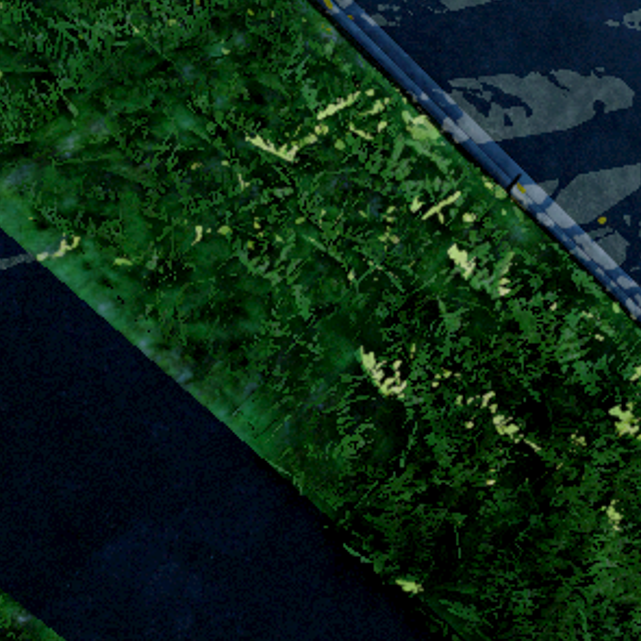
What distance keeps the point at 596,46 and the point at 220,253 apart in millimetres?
4102

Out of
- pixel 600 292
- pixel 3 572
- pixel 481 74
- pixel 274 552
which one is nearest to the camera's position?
pixel 3 572

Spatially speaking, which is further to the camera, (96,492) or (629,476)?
(629,476)

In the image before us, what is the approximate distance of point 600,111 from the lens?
5.85 m

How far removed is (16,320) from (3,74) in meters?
1.51

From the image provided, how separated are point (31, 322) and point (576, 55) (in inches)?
192

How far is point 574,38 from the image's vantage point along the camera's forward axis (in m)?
6.03

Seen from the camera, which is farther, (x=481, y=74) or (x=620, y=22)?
(x=620, y=22)

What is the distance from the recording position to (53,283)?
4.20m

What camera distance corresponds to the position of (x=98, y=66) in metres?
4.66

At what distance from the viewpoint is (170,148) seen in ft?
15.3

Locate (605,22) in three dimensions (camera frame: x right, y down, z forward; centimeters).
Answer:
(271, -284, 621)

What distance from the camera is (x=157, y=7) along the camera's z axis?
486 cm

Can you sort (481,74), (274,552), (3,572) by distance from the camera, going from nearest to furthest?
1. (3,572)
2. (274,552)
3. (481,74)

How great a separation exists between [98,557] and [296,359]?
147cm

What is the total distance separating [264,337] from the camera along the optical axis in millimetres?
4405

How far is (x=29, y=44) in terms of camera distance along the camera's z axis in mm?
4593

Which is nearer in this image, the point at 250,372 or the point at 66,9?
the point at 250,372

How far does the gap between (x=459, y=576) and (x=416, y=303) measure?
1810mm

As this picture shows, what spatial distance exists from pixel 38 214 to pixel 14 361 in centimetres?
86

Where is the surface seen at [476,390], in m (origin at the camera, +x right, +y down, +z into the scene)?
(1.08, 0.47, 4.61)

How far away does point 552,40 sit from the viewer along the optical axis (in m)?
5.95

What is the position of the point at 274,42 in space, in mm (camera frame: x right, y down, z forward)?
(-275, -1974, 5120)
